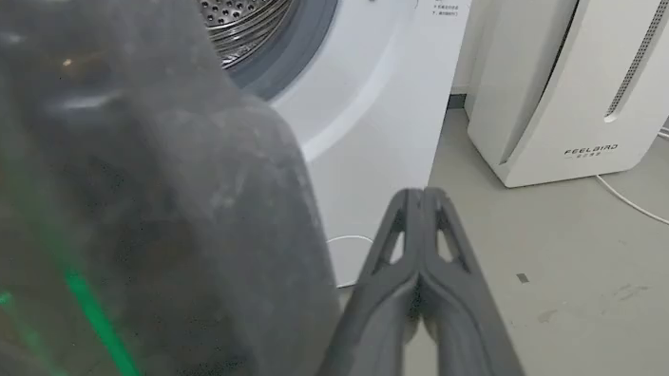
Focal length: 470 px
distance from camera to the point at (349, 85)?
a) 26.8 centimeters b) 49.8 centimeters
b
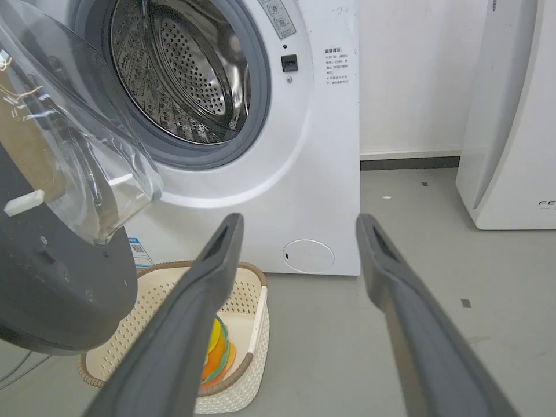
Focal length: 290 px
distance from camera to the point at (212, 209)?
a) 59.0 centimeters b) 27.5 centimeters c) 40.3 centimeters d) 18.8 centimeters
a
